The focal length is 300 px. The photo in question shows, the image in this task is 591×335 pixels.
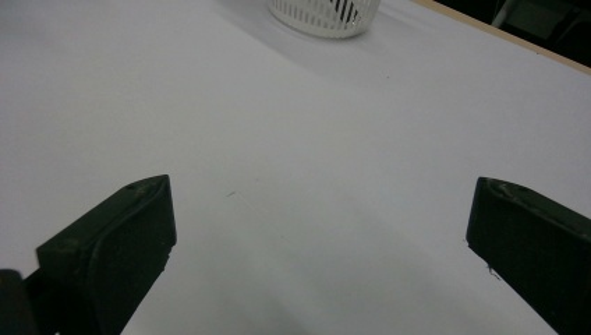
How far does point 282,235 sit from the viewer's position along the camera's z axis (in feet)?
0.57

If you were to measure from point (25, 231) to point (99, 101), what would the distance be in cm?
10.6

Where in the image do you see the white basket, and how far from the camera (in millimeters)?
(325,16), 296 millimeters

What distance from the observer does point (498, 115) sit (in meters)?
0.27

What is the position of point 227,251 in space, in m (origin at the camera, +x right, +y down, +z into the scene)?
(-0.036, 0.046, 0.163)

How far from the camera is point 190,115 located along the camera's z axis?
0.742 ft

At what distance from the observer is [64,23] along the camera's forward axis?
0.938 ft

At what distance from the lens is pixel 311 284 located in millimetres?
158

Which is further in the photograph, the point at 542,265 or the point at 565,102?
the point at 565,102

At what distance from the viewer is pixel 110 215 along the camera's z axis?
0.207 ft

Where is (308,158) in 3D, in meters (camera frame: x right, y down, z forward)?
(0.010, -0.006, 0.213)

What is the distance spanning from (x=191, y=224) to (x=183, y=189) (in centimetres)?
2.5

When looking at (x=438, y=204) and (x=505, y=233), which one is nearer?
(x=505, y=233)

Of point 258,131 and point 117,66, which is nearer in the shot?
point 258,131

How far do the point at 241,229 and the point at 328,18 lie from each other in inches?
9.01

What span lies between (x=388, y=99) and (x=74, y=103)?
0.812ft

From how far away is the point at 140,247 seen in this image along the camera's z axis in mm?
68

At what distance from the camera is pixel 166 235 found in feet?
0.26
